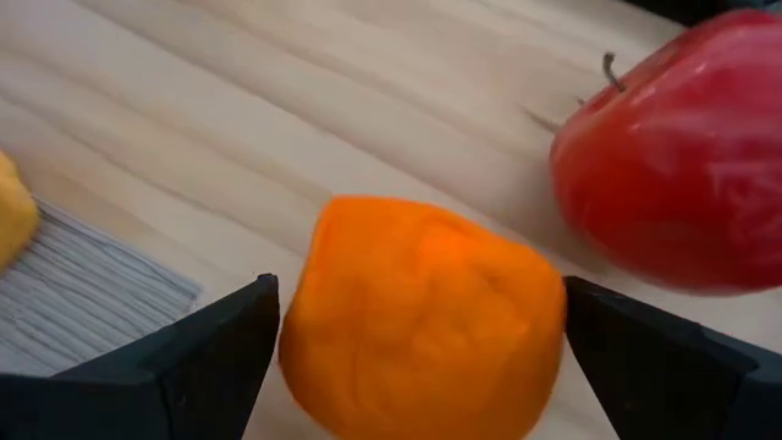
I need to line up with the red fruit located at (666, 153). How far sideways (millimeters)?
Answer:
right 60 mm
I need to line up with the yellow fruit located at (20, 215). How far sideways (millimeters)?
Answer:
left 141 mm
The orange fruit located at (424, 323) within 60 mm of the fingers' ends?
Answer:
yes
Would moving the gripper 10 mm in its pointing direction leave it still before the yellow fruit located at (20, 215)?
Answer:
yes
